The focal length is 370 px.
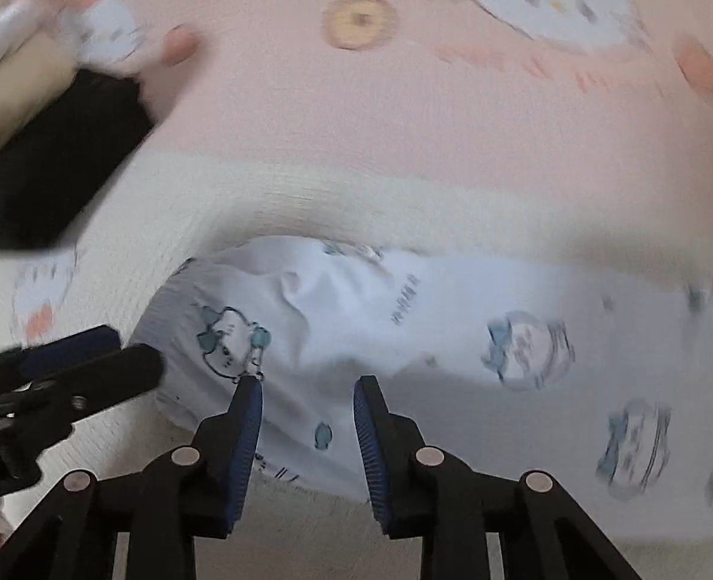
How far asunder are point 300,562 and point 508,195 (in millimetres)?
263

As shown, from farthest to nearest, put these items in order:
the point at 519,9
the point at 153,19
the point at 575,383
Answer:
1. the point at 153,19
2. the point at 519,9
3. the point at 575,383

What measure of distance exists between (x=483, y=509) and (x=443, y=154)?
0.796ft

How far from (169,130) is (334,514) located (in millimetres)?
392

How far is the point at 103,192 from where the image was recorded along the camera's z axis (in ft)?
1.100

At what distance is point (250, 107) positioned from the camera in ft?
1.024

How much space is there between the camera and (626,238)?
202 mm

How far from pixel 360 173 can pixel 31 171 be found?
12.48 inches

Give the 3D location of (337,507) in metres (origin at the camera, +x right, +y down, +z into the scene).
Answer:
(-0.007, 0.118, 0.175)

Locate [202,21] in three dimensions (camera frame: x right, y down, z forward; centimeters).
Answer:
(-17.5, -32.6, 32.9)

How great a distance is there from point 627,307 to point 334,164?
234mm

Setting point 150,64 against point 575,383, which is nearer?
point 575,383

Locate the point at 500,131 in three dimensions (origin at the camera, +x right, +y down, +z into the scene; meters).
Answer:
(0.116, -0.121, 0.254)

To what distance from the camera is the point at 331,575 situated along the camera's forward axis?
15.8 cm

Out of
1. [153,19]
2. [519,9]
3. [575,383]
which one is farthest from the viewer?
[153,19]

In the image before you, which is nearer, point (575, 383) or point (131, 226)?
point (575, 383)

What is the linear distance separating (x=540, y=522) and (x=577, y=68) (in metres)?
0.360

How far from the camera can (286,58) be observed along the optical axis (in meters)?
0.300

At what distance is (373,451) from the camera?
0.091 m

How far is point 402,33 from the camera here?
273 millimetres

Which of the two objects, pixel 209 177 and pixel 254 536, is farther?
pixel 209 177

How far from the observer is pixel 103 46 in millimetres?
374

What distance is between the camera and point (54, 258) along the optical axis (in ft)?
1.028
